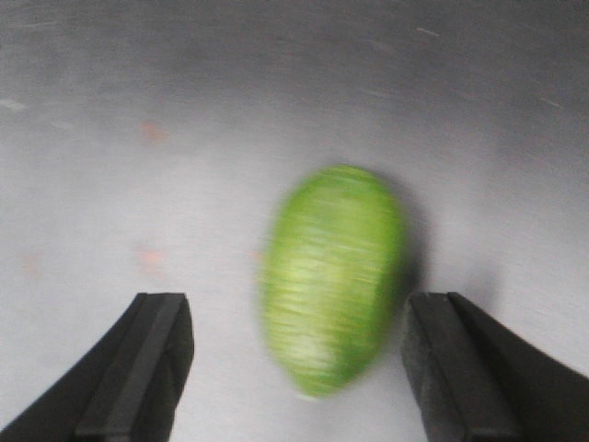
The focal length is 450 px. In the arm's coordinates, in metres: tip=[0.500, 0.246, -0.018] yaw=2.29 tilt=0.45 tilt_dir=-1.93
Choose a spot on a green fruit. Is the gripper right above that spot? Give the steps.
Green fruit: pixel (334, 257)
Where the gripper would land: (310, 300)
Gap right in the image: about 0.008 m
Gap up in the image: about 0.014 m
Image right, in the arm's axes = (cos(yaw), sin(yaw)) = (cos(2.29), sin(2.29)) = (-0.659, 0.752)
Image up, in the arm's axes = (-sin(yaw), cos(yaw)) = (-0.752, -0.659)
Move = gap right * image right + gap up * image up = 0.008 * (-0.659, 0.752) + 0.014 * (-0.752, -0.659) = (-0.016, -0.003) m
Target = tip + move = (0.500, 0.246) + (-0.016, -0.003) = (0.484, 0.243) m
Length of the move = sqrt((-0.016)^2 + (-0.003)^2) = 0.016 m
Lined up (within 0.02 m)? 0.016 < 0.02, so yes
